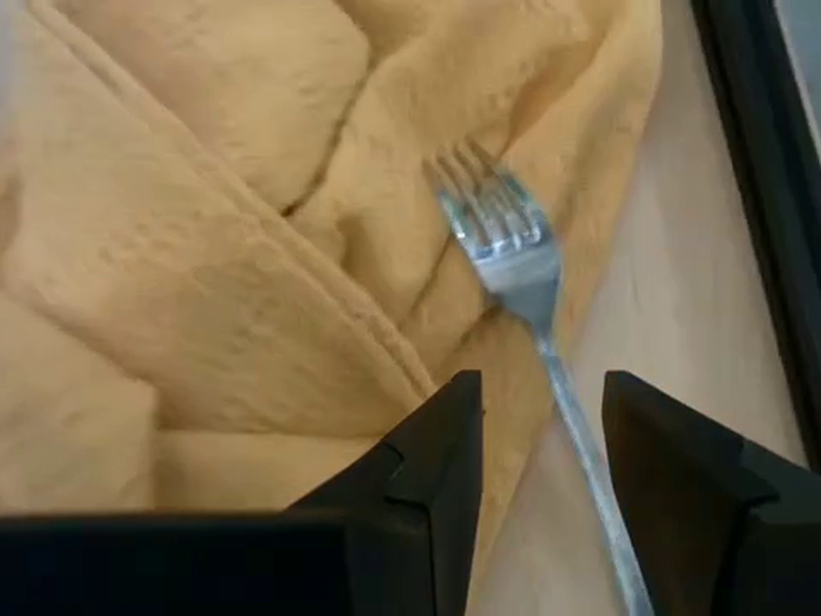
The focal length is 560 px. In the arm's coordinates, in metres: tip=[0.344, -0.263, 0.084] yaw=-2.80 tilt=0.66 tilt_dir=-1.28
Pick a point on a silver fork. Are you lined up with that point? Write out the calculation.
Silver fork: at (519, 272)
Going straight down, the gripper lands at: (509, 434)
Offset right in the image ≈ 0.002 m
Offset up in the image ≈ 0.048 m
Image right, in the arm's axes = (cos(yaw), sin(yaw)) = (cos(-2.80), sin(-2.80)) = (-0.942, -0.335)
Image up, in the arm's axes = (-sin(yaw), cos(yaw)) = (0.335, -0.942)
Move = offset right * image right + offset up * image up = 0.002 * (-0.942, -0.335) + 0.048 * (0.335, -0.942) = (0.014, -0.046) m
Target = tip + move = (0.344, -0.263) + (0.014, -0.046) = (0.358, -0.309) m
Distance to move = sqrt(0.014^2 + (-0.046)^2) = 0.048 m
Lined up (within 0.02 m)? 0.048 >= 0.02, so no
